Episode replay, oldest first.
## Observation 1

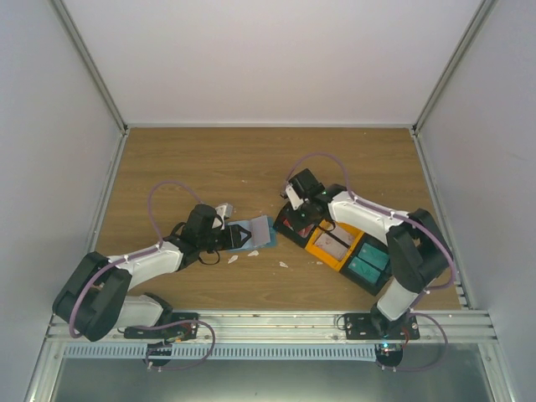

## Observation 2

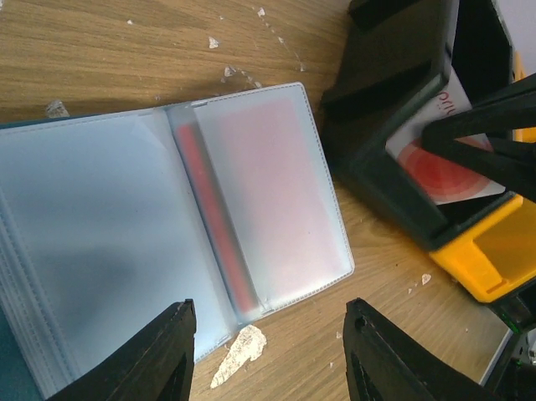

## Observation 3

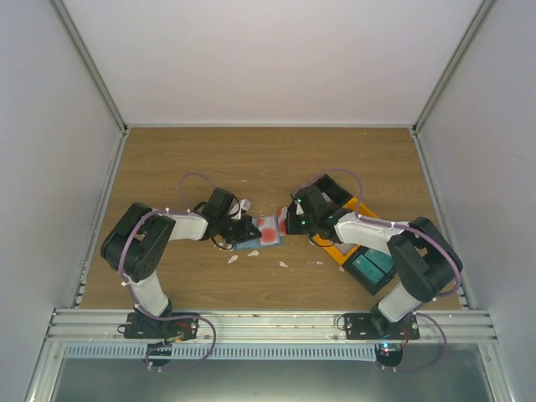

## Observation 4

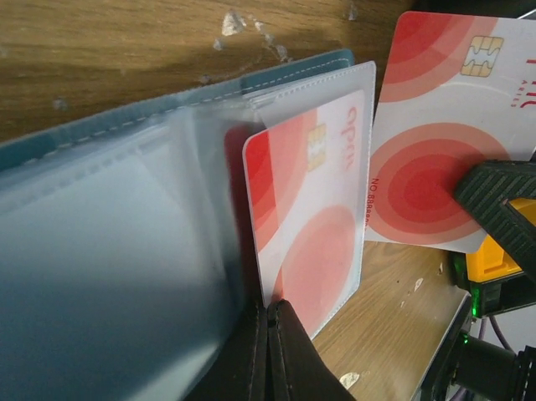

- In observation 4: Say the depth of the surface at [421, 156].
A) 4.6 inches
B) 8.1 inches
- A
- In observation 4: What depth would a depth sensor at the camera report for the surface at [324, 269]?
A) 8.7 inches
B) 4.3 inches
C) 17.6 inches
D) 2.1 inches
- B
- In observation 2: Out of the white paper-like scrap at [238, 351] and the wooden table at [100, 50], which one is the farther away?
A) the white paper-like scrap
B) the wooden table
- A
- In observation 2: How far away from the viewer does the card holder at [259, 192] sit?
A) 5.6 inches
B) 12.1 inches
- A
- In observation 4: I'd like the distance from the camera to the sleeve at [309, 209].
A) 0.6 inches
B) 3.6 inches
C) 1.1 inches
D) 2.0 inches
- B
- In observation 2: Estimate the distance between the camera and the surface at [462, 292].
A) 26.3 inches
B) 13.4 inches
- B
